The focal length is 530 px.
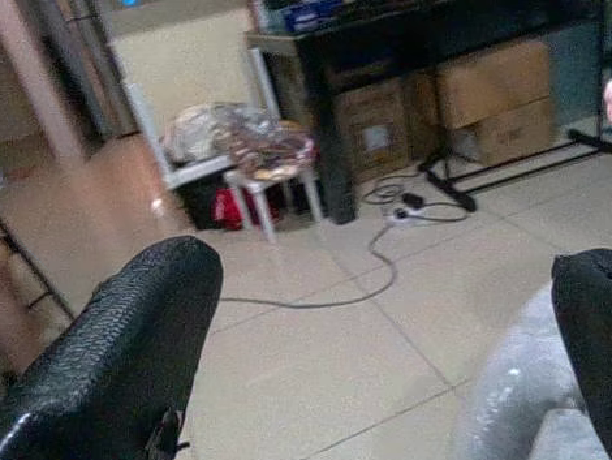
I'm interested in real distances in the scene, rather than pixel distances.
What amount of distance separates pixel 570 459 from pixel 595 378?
58.8cm

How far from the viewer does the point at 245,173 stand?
1.85 m

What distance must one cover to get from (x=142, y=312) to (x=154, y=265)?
16 millimetres

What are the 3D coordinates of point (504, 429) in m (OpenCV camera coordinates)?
(0.269, 0.270, 0.703)

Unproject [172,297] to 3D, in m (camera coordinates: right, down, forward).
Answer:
(-0.020, 0.010, 0.080)

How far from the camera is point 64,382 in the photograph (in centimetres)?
6.2

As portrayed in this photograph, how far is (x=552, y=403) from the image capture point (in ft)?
2.08

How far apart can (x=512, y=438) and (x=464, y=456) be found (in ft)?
0.48

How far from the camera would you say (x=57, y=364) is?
0.207 feet

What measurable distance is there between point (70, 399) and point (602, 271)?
0.263 feet

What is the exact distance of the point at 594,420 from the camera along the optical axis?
0.08 metres

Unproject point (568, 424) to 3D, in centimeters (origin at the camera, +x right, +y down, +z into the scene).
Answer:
(30.7, 22.7, 60.1)

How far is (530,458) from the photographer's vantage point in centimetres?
64.3

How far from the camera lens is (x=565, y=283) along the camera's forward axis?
0.10 meters

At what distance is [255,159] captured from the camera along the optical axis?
5.948 ft

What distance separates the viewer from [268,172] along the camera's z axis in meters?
1.81
